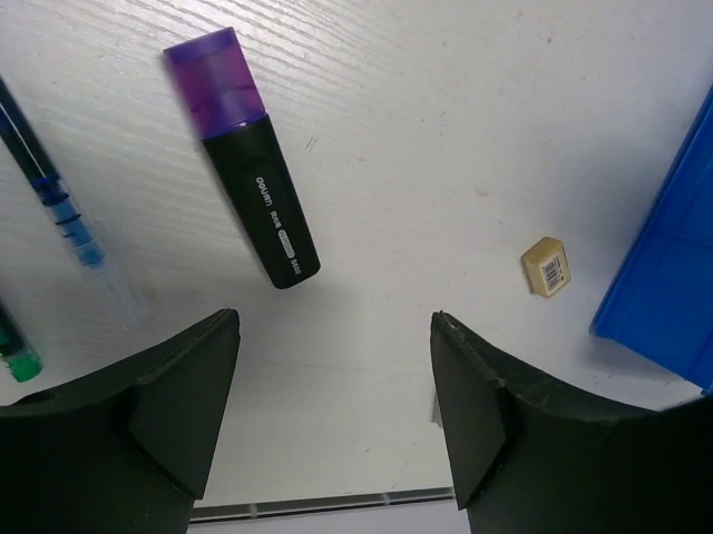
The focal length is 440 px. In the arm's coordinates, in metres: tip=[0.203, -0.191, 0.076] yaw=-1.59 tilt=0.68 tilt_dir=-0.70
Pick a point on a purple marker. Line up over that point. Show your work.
Purple marker: pixel (208, 67)
Spot straight below the gripper: (281, 269)
Offset right in the picture: about -0.023 m
Offset up in the picture: about 0.082 m
Picture right, in the arm's axes = (cos(yaw), sin(yaw)) = (cos(-1.59), sin(-1.59)) = (-0.019, -1.000)
Picture up, in the arm's axes = (-sin(yaw), cos(yaw)) = (1.000, -0.019)
Move = offset right * picture right + offset up * picture up = -0.023 * (-0.019, -1.000) + 0.082 * (1.000, -0.019) = (0.082, 0.021) m
Target = tip + move = (0.203, -0.191) + (0.082, 0.021) = (0.285, -0.170) m
Distance to move = sqrt(0.082^2 + 0.021^2) = 0.085 m
Already lined up (within 0.02 m)? 0.085 >= 0.02, so no
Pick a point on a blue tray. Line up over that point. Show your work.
Blue tray: pixel (657, 306)
Spot straight below the gripper: (281, 269)
Offset right in the picture: about 0.251 m
Offset up in the picture: about -0.060 m
Picture right, in the arm's axes = (cos(yaw), sin(yaw)) = (cos(-1.59), sin(-1.59)) = (-0.019, -1.000)
Picture up, in the arm's axes = (-sin(yaw), cos(yaw)) = (1.000, -0.019)
Move = offset right * picture right + offset up * picture up = 0.251 * (-0.019, -1.000) + (-0.060) * (1.000, -0.019) = (-0.065, -0.250) m
Target = tip + move = (0.203, -0.191) + (-0.065, -0.250) = (0.138, -0.441) m
Distance to move = sqrt((-0.065)^2 + (-0.250)^2) = 0.258 m
Already lined up (within 0.02 m)? 0.258 >= 0.02, so no
